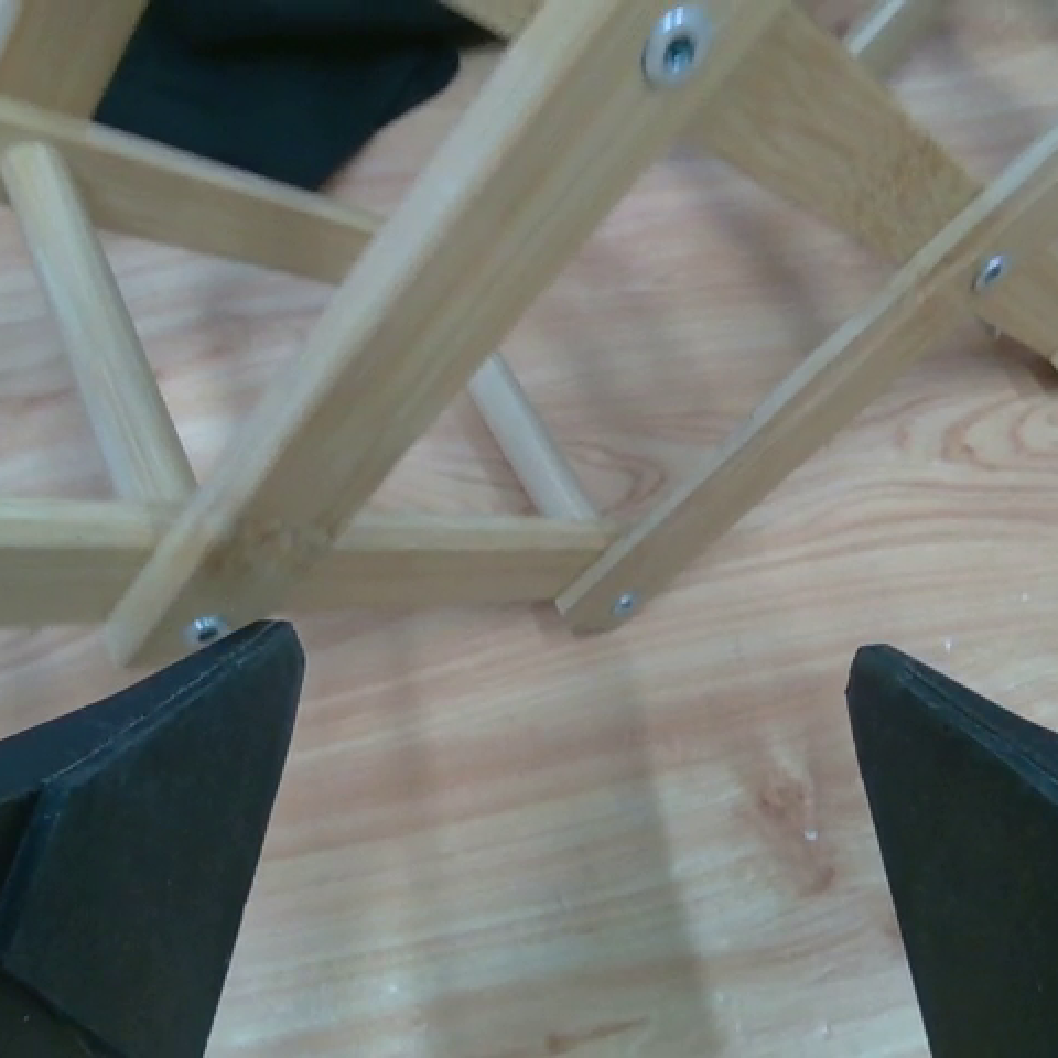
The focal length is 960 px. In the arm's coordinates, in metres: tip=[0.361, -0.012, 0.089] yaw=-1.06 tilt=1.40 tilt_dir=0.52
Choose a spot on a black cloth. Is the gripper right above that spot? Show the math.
Black cloth: pixel (261, 82)
Where the gripper would land: (586, 793)
Offset right in the image ≈ -0.110 m
Offset up in the image ≈ 0.222 m
Image right, in the arm's axes = (cos(yaw), sin(yaw)) = (cos(-1.06), sin(-1.06)) = (0.489, -0.872)
Image up, in the arm's axes = (-sin(yaw), cos(yaw)) = (0.872, 0.489)
Move = offset right × image right + offset up × image up = -0.110 × (0.489, -0.872) + 0.222 × (0.872, 0.489) = (0.140, 0.204) m
Target = tip + move = (0.361, -0.012) + (0.140, 0.204) = (0.501, 0.192) m
Length of the move = √(0.140² + 0.204²) = 0.247 m
Lined up (within 0.02 m)? 0.247 ≥ 0.02, so no
